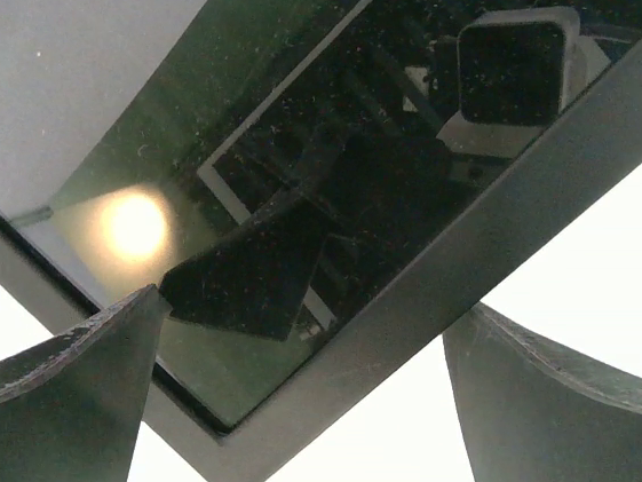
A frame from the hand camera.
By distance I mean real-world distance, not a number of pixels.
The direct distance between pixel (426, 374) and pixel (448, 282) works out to 0.112 meters.
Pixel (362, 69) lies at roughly 0.121 meters from the camera.
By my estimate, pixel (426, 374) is 0.229 meters from the camera.
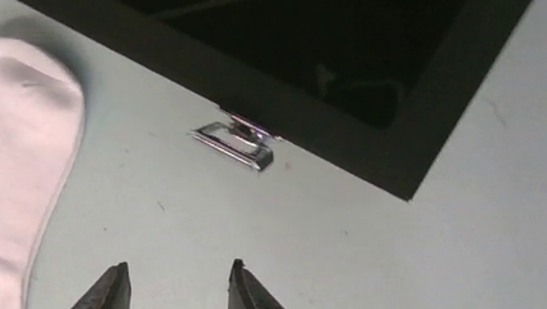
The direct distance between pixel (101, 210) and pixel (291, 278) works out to 0.119 meters.
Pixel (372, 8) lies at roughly 0.203 meters from the camera.
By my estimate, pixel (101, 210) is 0.320 meters from the camera.
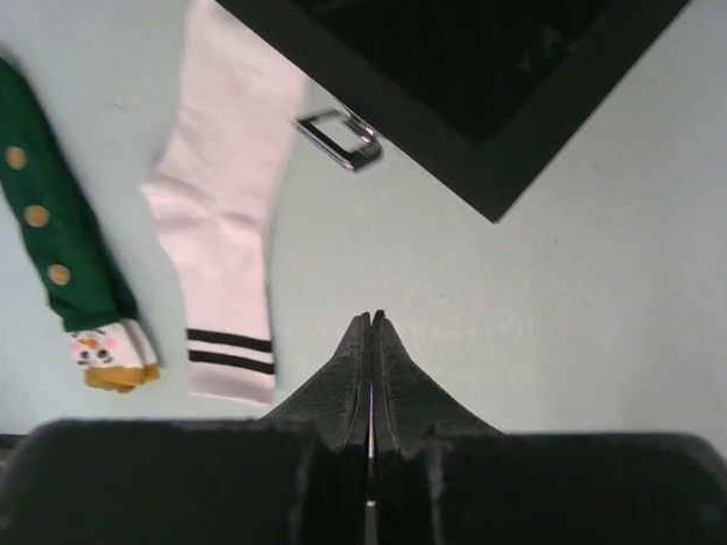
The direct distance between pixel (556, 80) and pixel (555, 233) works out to 0.121 meters.
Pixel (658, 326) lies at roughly 0.256 meters from the camera.
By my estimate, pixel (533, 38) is 0.152 meters from the camera.
